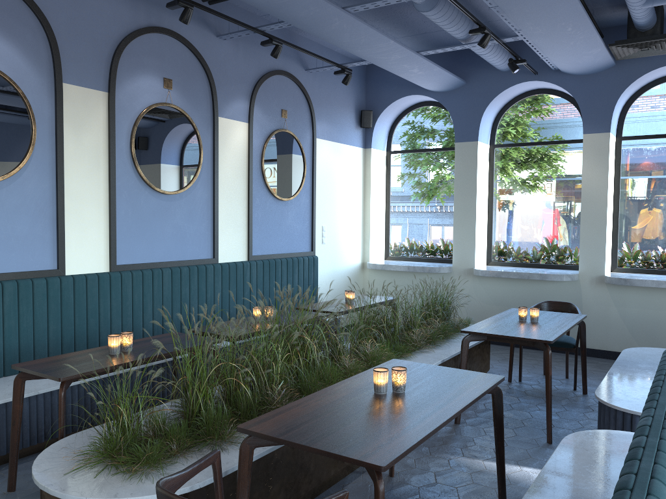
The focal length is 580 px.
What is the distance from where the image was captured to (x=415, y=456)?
3968mm

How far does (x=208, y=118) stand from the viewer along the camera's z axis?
5886 millimetres

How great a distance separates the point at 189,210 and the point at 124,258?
88 centimetres

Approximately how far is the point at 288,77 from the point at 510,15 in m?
2.82

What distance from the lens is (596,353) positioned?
6.92m

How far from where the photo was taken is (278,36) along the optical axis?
678 cm

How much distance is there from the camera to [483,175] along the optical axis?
787cm

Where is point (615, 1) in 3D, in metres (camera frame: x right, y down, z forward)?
(2.91, -2.56, 5.95)

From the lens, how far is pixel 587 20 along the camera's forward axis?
205 inches

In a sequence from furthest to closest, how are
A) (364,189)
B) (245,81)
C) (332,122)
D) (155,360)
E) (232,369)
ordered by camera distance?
(364,189) → (332,122) → (245,81) → (155,360) → (232,369)

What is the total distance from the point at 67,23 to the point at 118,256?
6.34 feet

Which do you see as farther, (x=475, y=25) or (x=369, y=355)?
(x=475, y=25)

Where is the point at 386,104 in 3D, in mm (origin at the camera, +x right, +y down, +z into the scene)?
(767, -2103, 8346)

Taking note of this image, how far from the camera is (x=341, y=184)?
8050 mm

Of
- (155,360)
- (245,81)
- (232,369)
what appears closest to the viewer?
(232,369)

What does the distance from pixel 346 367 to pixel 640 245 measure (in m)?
4.79

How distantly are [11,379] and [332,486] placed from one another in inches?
95.9

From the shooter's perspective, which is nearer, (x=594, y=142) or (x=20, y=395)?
(x=20, y=395)

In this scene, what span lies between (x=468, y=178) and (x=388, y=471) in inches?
192

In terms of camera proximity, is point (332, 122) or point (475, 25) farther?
point (332, 122)

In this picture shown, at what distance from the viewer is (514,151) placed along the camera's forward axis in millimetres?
7863

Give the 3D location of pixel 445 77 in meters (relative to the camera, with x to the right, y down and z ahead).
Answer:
(1.41, -2.16, 7.25)

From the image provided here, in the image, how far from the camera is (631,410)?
361 centimetres
